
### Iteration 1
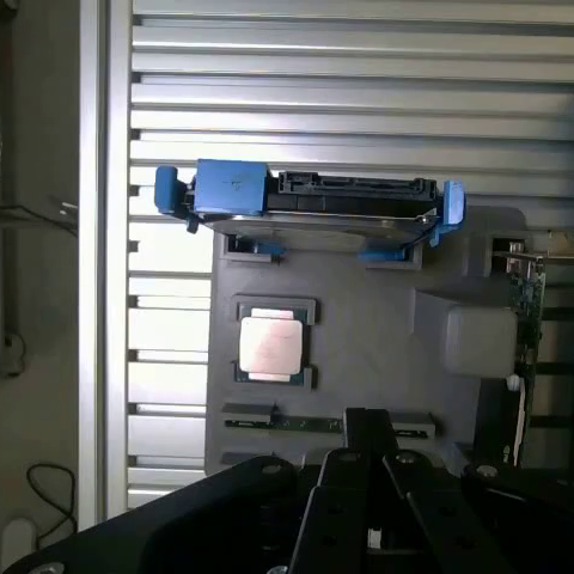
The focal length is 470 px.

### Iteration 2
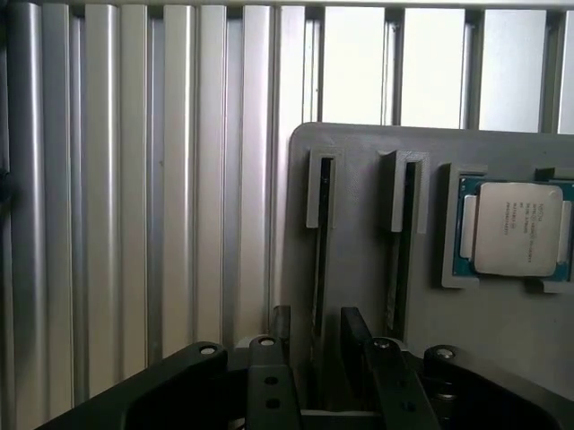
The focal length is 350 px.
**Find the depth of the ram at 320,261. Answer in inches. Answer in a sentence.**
The distance from the camera to the ram at 320,261 is 6.6 inches.

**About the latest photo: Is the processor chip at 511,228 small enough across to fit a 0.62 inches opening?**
nope

